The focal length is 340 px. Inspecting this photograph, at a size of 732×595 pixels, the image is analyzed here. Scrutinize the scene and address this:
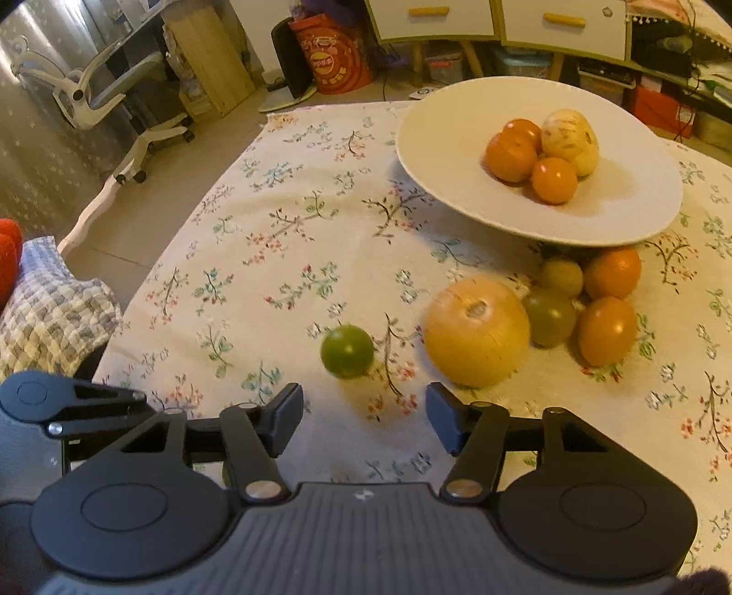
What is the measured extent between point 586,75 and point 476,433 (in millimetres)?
1118

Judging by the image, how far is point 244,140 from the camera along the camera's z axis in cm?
115.9

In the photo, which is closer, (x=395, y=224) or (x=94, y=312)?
(x=395, y=224)

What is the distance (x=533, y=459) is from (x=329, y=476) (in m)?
0.101

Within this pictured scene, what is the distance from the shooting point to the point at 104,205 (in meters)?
1.403

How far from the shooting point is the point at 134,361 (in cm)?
23.6

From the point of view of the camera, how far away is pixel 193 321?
0.782 feet

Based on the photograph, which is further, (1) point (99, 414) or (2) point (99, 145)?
(2) point (99, 145)

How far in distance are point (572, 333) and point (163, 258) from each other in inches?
13.43

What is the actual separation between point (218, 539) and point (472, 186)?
0.720 ft

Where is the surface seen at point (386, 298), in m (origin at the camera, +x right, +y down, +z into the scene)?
(0.014, -0.007, 0.205)

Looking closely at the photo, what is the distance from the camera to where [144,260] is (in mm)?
957

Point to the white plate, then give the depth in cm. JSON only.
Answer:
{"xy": [439, 137], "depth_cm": 23.0}

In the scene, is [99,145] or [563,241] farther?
[99,145]

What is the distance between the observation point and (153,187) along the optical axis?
4.089 ft

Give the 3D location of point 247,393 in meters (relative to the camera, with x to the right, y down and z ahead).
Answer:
(-0.070, 0.051, 0.196)

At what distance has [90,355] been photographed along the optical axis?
0.933 ft

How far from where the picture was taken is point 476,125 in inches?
9.47
